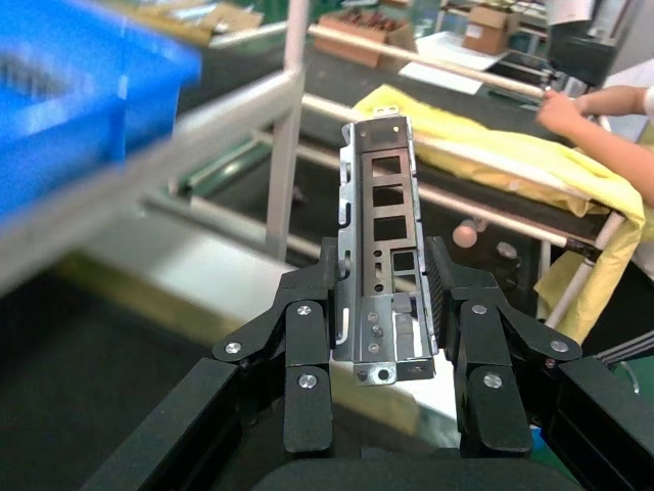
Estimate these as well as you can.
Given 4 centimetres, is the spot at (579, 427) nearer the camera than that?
No.
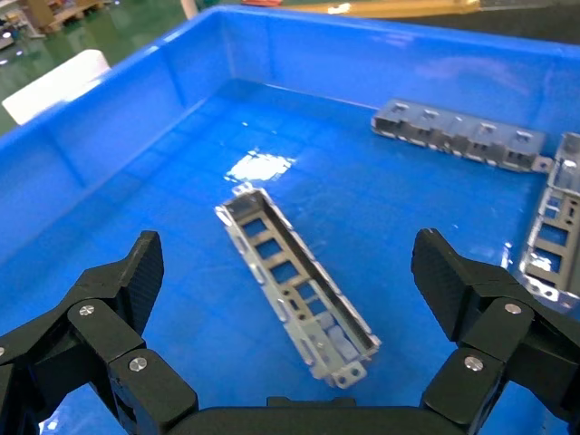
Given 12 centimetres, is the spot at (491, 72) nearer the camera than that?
No.
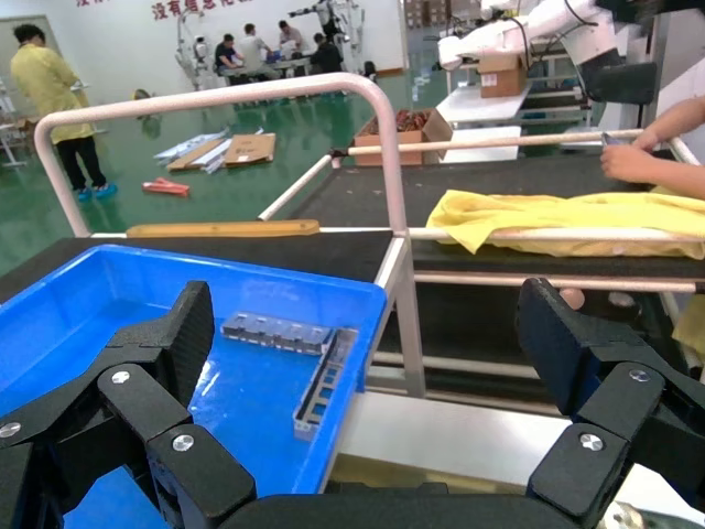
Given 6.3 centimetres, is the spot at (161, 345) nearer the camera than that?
No.
